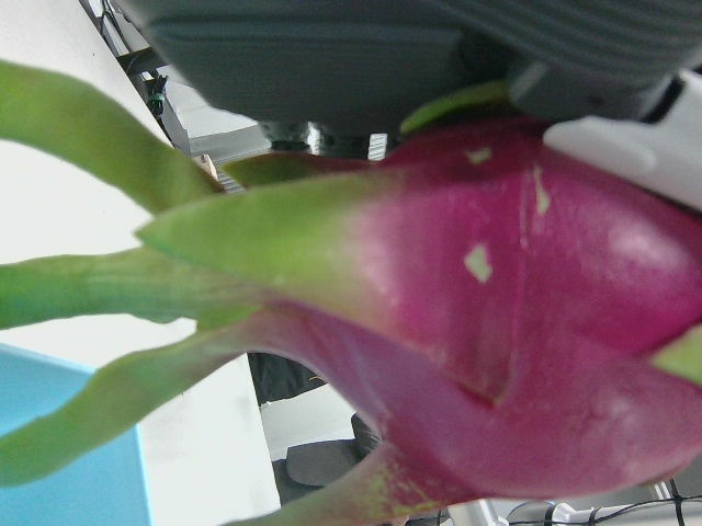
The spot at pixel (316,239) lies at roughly 0.081 metres from the camera.
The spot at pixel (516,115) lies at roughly 0.082 metres from the camera.
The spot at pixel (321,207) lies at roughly 0.082 metres from the camera.
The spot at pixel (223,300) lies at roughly 0.102 metres from the camera.
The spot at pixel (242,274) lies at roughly 0.085 metres from the camera.
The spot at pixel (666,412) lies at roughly 0.084 metres from the camera.
